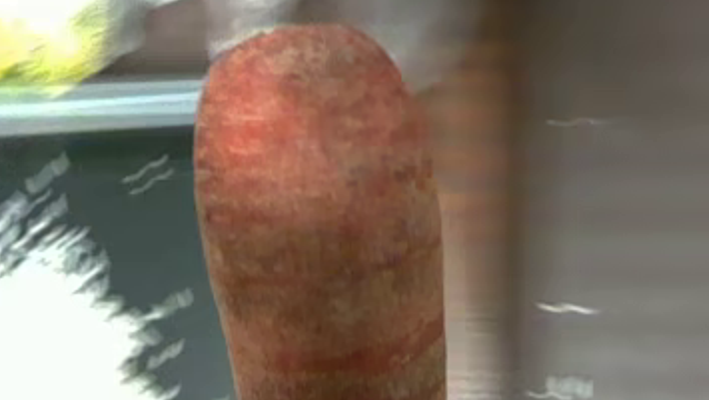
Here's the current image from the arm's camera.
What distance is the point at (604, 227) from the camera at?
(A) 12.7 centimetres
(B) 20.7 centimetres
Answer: (B)
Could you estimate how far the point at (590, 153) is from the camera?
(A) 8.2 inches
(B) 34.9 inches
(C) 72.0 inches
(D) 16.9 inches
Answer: (A)
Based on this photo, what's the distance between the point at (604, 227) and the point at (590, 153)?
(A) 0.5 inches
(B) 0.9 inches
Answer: (B)
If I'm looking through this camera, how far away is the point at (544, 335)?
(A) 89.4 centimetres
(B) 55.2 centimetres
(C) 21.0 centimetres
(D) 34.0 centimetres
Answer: (C)
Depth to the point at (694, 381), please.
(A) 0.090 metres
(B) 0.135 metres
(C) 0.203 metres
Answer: (C)
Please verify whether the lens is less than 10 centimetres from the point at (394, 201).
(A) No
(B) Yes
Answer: (B)
